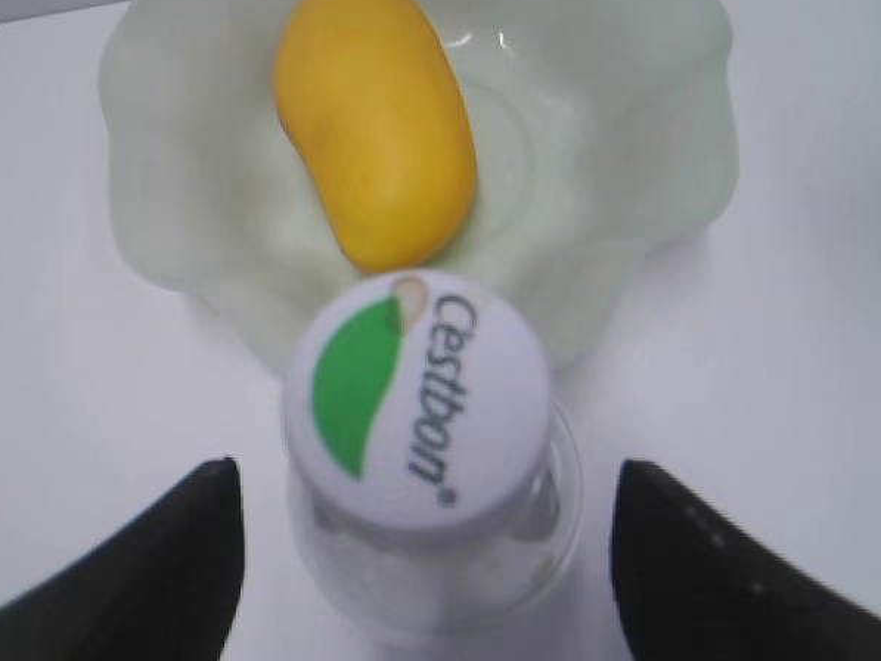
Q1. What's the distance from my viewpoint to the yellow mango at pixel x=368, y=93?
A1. The yellow mango at pixel x=368, y=93 sits about 0.226 metres away.

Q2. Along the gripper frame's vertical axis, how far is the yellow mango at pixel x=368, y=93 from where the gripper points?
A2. In the gripper's frame, the vertical correction needed to align with the yellow mango at pixel x=368, y=93 is 0.057 metres up.

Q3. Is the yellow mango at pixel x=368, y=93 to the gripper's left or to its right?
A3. For the yellow mango at pixel x=368, y=93, it's left.

